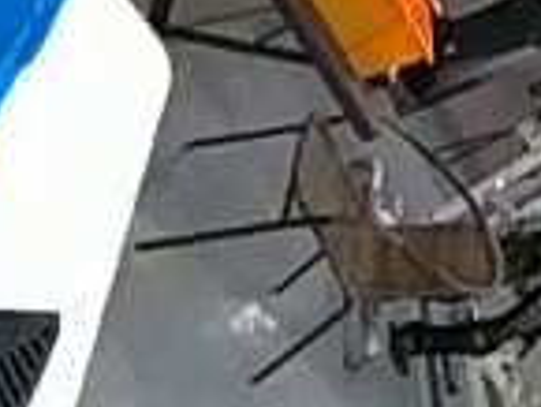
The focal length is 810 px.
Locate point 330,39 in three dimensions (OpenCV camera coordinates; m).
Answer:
(0.111, -0.304, 1.473)

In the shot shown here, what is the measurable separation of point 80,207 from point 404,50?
3.170 ft

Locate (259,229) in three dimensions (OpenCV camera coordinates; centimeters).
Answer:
(-2.3, 5.8, 196.8)

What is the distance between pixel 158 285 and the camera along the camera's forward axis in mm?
2159

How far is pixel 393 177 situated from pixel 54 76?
135.14 inches

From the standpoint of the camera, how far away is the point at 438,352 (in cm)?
338.7

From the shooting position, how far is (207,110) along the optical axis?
2676mm

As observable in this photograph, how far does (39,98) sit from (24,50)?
0.120 metres

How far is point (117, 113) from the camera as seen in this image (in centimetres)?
74.5

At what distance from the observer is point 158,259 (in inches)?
86.36

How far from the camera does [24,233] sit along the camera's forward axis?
59.2cm

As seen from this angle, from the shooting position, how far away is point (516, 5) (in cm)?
506.8

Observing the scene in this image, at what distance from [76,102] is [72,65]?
0.038m

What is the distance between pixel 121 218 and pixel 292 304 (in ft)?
6.929

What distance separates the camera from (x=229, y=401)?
89.30 inches

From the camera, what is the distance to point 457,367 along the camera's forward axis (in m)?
3.985

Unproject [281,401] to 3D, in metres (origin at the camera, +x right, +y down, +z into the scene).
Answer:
(0.040, 0.583, 2.505)

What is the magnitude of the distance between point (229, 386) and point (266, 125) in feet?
3.543
